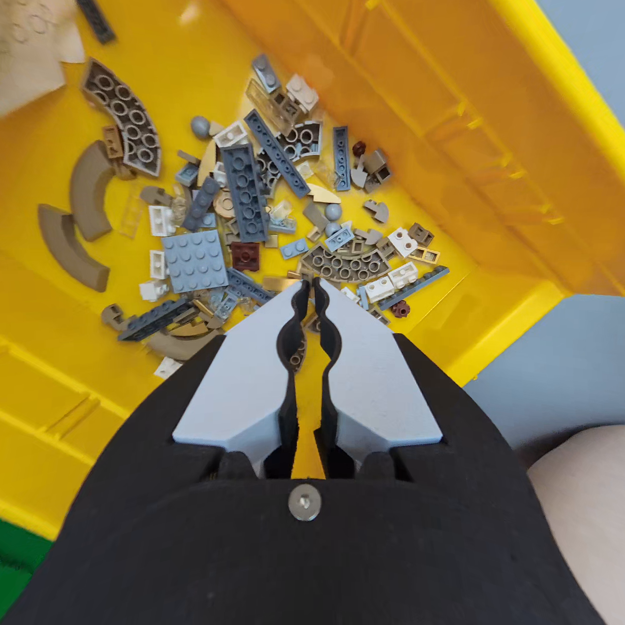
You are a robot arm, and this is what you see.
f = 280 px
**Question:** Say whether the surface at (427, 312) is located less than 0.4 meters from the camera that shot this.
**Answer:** yes

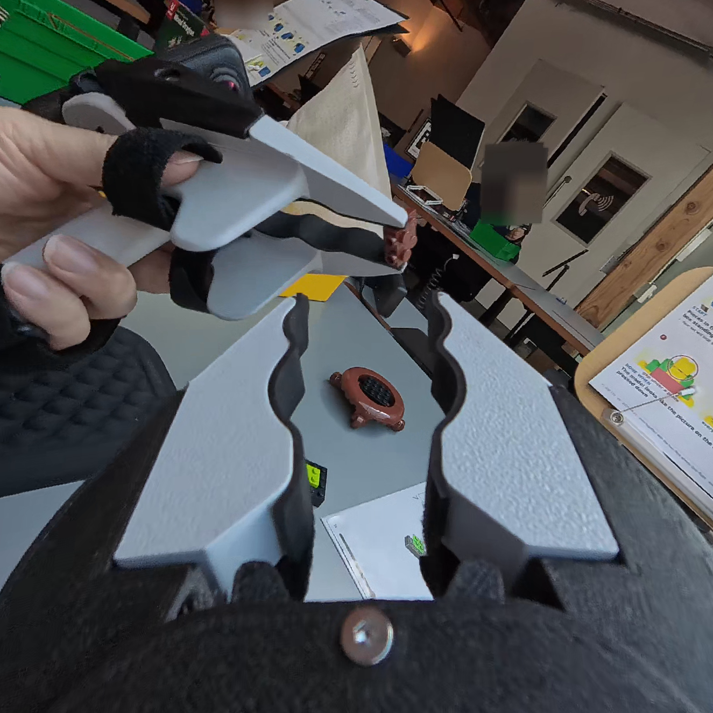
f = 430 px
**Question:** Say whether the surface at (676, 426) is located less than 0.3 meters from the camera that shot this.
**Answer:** no

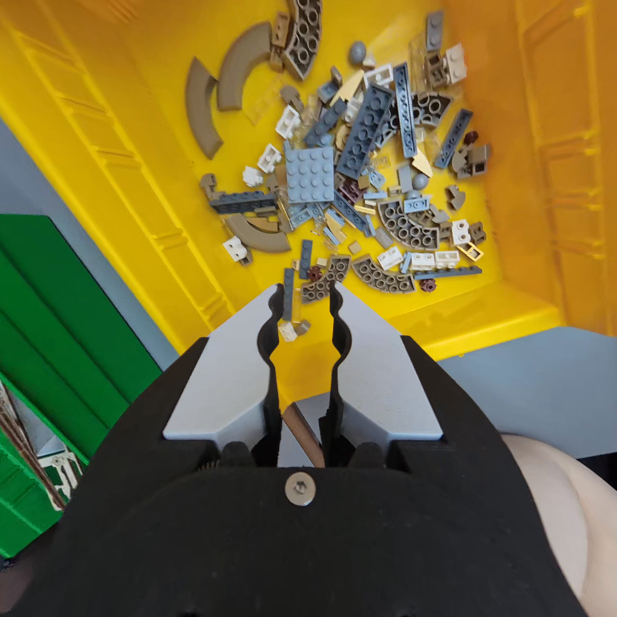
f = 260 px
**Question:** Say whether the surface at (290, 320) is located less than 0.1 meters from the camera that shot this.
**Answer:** no

